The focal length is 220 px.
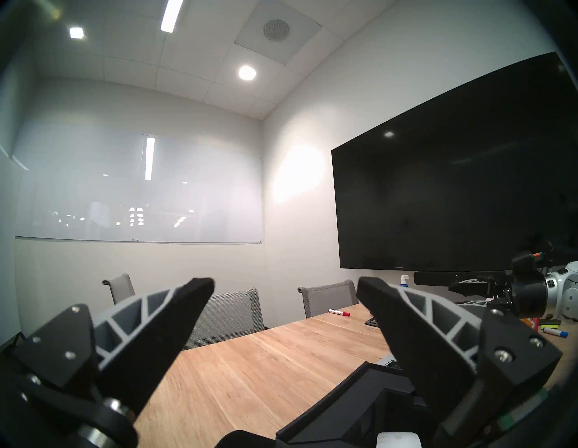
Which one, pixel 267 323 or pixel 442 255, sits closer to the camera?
pixel 442 255

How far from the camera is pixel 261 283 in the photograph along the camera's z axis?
2.815m

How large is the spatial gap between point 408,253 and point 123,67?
3.146m

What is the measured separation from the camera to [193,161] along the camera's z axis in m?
2.560

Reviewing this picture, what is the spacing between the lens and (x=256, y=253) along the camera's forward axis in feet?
9.336

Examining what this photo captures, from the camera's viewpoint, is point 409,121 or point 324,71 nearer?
point 409,121

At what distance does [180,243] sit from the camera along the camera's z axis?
92.78 inches

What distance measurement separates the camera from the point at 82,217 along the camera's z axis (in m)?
1.843

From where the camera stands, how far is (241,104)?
2.795 m

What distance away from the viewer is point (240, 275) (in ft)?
8.814

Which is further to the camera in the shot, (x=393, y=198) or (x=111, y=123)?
(x=111, y=123)

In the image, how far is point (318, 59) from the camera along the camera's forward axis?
6.890ft

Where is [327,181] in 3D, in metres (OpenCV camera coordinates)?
(0.364, -0.366, 2.000)

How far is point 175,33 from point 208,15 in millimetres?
369

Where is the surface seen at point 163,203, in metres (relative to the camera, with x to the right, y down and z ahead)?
(-1.362, -0.200, 2.312)

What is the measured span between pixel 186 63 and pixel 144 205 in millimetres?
1564

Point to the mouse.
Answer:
(397,439)

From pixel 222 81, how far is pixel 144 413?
9.446 feet
